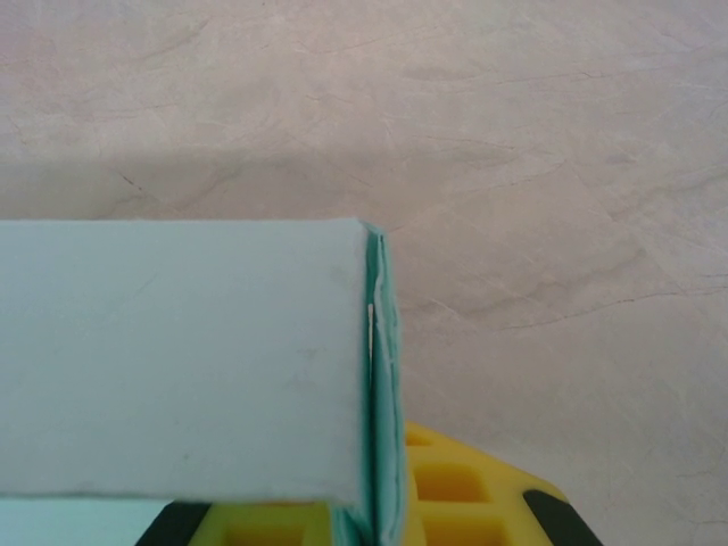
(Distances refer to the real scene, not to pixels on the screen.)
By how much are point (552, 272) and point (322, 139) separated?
0.478ft

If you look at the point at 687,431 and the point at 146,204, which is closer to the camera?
the point at 687,431

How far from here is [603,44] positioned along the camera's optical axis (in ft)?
0.861

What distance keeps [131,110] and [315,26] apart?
0.135 m

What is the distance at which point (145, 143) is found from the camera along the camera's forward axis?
0.278m

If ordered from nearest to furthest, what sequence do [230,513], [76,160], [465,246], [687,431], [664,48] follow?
[230,513]
[687,431]
[465,246]
[664,48]
[76,160]

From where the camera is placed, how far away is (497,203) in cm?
22.8

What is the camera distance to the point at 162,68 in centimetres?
30.5

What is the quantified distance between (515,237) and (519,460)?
102 millimetres

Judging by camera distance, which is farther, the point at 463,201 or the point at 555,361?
the point at 463,201

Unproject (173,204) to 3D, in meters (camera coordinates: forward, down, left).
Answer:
(0.256, -0.040, 0.106)

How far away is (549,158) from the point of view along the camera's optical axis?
0.235m

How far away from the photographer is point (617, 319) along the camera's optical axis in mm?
197

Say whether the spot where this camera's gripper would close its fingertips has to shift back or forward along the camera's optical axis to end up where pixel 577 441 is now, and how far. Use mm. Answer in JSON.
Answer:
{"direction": "forward", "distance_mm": 87}

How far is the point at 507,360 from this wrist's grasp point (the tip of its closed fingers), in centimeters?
12.1

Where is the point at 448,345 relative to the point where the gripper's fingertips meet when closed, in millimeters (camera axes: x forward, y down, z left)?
(109, -3, -39)

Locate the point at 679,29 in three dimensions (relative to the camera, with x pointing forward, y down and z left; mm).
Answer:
(260, -144, -188)

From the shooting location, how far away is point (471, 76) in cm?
26.5

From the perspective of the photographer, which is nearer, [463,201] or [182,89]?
[463,201]

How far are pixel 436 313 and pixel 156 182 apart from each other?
0.593 feet

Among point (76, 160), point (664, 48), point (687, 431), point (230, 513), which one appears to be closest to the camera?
point (230, 513)

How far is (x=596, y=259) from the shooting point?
20.9 cm

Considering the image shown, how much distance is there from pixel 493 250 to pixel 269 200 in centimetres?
12.3

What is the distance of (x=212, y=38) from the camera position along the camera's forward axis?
311 mm

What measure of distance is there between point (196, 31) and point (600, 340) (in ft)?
1.064

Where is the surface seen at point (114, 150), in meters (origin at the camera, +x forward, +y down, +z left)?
(0.279, -0.078, 0.154)

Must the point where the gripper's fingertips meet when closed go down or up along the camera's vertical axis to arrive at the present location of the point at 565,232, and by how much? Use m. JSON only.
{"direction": "up", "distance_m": 0.056}
